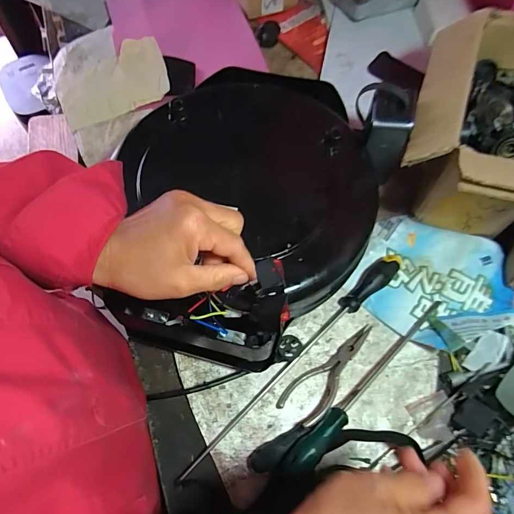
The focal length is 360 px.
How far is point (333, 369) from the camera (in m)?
0.423
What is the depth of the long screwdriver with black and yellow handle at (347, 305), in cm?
44.7
